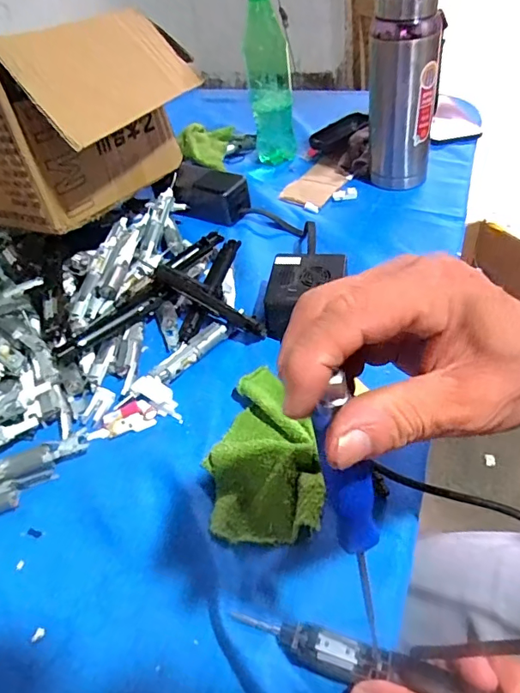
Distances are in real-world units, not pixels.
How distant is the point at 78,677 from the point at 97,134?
42.4 cm

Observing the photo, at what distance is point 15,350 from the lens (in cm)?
47.7

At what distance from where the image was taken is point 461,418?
0.176 meters

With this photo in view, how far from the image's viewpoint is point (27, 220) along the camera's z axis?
53.2 cm

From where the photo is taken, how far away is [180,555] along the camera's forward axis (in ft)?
1.145

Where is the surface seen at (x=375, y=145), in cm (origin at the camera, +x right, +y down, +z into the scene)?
(15.0, -26.1, 60.6)

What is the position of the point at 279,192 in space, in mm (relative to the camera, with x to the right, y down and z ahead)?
(27, -214, 661)

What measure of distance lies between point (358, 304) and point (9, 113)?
43.5cm

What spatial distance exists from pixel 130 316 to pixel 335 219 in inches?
10.86

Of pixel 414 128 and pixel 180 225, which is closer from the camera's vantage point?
pixel 414 128

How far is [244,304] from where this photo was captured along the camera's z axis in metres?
0.517

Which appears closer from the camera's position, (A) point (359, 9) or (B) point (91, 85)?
(B) point (91, 85)

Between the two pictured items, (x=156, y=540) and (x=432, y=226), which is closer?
(x=156, y=540)

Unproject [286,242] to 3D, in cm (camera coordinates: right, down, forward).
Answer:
(3.2, -12.8, 58.4)

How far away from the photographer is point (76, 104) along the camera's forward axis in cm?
44.8

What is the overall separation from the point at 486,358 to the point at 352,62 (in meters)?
2.059

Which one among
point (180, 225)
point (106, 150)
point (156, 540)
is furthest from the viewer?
point (180, 225)

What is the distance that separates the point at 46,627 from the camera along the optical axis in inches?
13.30

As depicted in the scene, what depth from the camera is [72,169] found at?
504mm

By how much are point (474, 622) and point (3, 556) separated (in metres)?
0.348

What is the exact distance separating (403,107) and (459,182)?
0.423 feet

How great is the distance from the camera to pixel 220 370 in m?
0.460

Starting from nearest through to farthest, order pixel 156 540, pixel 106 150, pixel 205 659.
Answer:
1. pixel 205 659
2. pixel 156 540
3. pixel 106 150
